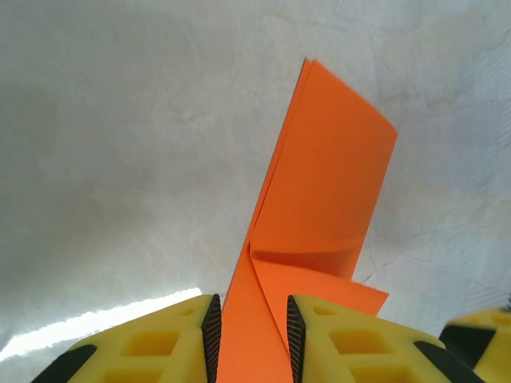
### How far from the camera would you say the orange sheet at (309, 223) is, in centimeters?
17.5

### Verify: TCP axis passes within 5 centimeters of the orange sheet at (309, 223). Write 1 for yes and 0 for no.
1

